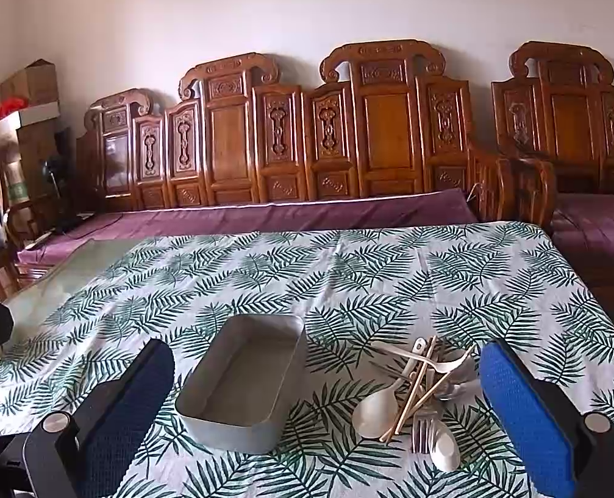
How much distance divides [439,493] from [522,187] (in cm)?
100.3

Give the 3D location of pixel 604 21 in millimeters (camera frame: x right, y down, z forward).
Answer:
(1322, -1025, 1045)

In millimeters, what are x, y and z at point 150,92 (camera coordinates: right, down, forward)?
(-827, -805, 1719)

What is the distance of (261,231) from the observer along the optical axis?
1323mm

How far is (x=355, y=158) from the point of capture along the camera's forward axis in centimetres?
151.7

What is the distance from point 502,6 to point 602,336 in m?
1.434

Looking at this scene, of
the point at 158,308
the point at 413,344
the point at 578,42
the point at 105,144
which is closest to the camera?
the point at 413,344

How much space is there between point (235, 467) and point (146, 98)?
1835 millimetres

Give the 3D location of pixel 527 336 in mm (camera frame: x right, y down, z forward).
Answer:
(327, 135, 483)

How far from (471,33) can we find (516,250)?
1.089 meters

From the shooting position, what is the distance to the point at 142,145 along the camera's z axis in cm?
177.2

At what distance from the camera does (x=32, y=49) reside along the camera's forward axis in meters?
1.773

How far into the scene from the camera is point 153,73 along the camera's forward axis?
5.488 ft

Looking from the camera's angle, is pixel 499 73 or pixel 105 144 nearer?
pixel 499 73

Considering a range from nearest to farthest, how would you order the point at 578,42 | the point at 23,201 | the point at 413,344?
the point at 413,344 < the point at 578,42 < the point at 23,201

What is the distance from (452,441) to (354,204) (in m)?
1.160

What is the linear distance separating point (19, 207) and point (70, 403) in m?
1.608

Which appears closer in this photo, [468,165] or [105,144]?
[468,165]

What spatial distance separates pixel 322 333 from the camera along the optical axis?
0.578m

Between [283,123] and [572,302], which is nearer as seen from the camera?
[572,302]

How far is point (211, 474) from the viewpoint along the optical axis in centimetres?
35.7

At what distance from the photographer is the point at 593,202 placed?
3.707 feet

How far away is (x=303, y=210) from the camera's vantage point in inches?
57.09
